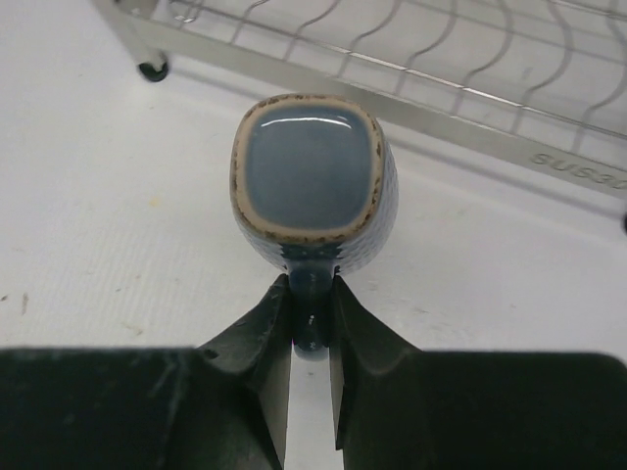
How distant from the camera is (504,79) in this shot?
290mm

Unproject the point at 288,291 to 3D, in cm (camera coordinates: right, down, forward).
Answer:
(-0.9, 1.7, 12.4)

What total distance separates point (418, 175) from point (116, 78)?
250 millimetres

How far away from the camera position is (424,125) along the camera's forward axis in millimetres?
225

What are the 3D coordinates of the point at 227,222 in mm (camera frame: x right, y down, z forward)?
(-64, -11, 280)

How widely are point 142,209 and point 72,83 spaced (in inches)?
4.86

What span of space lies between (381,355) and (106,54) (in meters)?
0.342

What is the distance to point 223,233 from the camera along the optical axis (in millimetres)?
279

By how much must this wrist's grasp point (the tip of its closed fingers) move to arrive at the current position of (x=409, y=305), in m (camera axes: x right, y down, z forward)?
(0.067, 0.029, 0.116)

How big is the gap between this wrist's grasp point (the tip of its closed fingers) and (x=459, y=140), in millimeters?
139

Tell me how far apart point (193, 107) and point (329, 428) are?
0.256 meters

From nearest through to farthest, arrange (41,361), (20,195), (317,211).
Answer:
(41,361) < (317,211) < (20,195)

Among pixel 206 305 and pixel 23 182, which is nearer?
pixel 206 305

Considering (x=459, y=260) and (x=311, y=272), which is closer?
(x=311, y=272)

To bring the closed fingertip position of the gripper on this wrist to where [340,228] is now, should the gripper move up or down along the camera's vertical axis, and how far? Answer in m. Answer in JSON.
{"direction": "up", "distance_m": 0.020}

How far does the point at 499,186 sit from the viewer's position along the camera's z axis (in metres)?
0.276

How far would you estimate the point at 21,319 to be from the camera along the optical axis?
0.902 ft

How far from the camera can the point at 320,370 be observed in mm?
261

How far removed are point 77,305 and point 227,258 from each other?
115mm

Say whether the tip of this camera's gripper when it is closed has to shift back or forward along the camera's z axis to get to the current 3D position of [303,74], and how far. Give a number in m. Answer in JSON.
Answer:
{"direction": "forward", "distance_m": 0.070}

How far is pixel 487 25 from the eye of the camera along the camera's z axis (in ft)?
0.978

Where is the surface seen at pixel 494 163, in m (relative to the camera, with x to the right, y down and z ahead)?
(0.132, -0.055, 0.279)

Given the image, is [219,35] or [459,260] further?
[219,35]

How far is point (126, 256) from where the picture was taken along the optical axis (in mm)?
279

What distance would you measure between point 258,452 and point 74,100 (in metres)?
0.330

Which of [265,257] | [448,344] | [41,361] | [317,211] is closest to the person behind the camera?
[41,361]

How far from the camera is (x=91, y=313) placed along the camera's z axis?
274 millimetres
